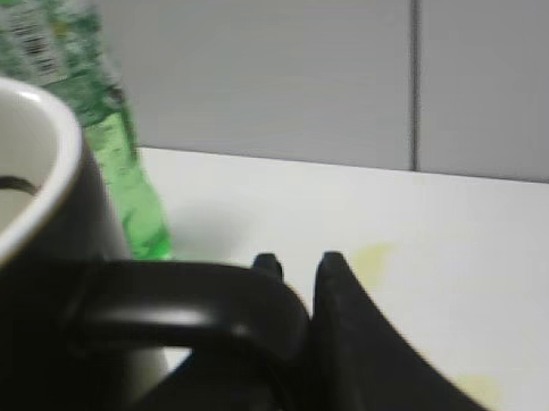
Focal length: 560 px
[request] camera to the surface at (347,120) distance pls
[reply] 363 millimeters
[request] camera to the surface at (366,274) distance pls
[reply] 286 millimeters
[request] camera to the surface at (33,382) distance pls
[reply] 70 millimeters
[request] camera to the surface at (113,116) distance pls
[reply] 258 millimeters
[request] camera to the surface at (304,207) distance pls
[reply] 343 millimeters
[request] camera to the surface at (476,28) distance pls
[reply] 300 millimeters
